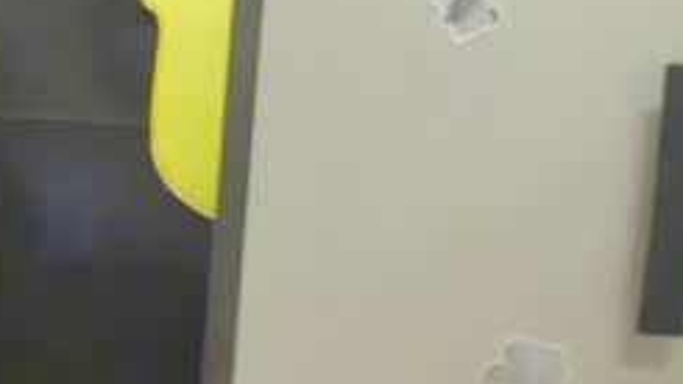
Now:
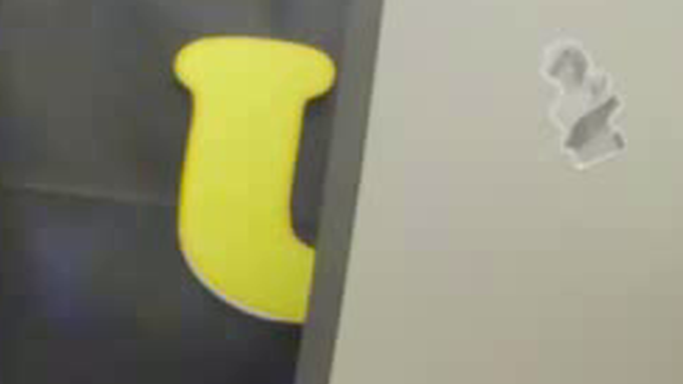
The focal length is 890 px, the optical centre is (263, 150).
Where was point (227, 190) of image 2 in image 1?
[189, 105]
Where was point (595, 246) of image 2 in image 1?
[478, 117]
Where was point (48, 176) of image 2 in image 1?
[28, 108]
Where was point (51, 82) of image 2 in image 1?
[25, 20]
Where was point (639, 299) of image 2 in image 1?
[526, 165]
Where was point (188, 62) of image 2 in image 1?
out of view
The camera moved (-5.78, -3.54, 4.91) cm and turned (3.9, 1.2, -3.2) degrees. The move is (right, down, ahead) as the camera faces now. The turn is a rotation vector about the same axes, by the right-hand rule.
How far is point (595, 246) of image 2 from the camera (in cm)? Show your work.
Match in image 1: (478, 117)
Lens distortion: too large to triangulate
Depth ≈ 40.7 cm
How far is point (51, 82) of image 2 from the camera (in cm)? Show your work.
Match in image 1: (25, 20)
Lens distortion: too large to triangulate
Depth ≈ 95.8 cm
